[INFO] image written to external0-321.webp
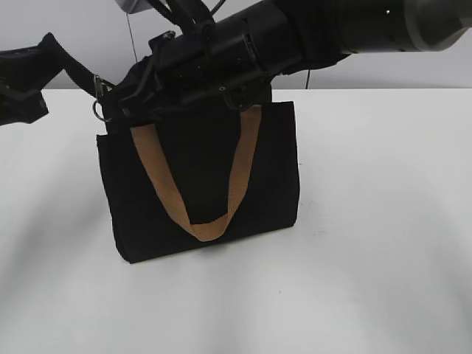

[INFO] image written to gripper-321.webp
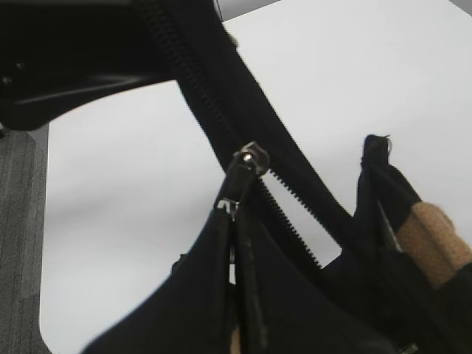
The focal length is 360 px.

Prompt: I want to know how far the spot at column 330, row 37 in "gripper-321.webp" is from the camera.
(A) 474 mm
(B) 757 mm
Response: A

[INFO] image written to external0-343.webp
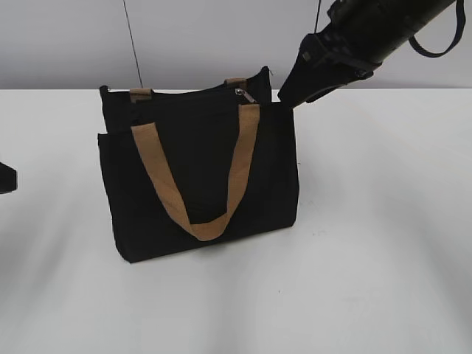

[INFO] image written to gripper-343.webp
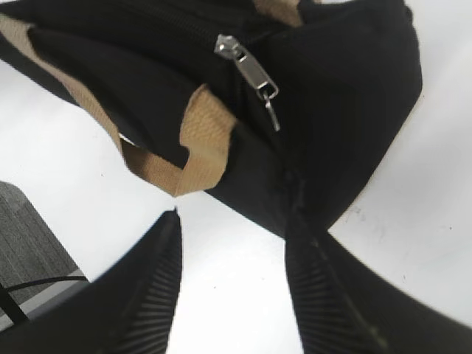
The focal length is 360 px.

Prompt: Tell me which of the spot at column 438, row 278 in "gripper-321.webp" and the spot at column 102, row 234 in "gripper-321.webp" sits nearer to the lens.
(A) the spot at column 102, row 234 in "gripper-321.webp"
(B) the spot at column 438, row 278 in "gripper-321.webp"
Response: B

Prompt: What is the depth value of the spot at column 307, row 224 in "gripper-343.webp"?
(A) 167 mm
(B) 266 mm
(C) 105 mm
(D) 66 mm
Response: C

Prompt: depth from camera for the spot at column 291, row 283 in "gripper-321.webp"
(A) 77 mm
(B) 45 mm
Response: A

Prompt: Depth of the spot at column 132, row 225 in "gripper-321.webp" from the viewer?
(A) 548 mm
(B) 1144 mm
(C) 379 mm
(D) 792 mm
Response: C

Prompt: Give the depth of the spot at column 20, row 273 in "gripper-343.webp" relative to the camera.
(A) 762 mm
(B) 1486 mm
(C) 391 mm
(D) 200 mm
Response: B

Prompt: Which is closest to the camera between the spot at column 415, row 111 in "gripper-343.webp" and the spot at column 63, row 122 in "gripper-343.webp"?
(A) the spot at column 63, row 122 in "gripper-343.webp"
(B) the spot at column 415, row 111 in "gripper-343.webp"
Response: B

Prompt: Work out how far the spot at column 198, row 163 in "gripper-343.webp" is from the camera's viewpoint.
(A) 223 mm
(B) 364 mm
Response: A

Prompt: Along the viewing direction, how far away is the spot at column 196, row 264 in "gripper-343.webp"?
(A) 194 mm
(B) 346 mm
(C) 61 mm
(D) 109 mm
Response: B

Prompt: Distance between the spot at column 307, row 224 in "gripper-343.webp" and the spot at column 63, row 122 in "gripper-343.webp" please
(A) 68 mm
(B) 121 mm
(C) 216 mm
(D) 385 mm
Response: D

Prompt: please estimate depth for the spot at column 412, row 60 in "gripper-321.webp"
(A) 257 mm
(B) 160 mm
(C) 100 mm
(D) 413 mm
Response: D

